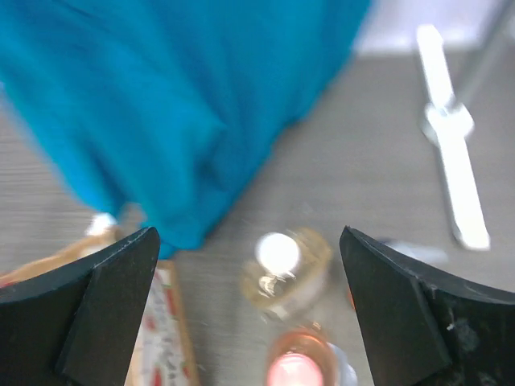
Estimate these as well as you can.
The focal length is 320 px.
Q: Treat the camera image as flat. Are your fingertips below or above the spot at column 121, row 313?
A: above
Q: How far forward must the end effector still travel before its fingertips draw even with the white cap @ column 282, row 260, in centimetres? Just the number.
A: 3.6
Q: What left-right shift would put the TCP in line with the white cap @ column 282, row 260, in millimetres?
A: right 24
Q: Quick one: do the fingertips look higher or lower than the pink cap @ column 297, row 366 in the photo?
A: higher
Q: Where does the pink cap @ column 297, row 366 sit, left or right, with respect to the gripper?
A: right
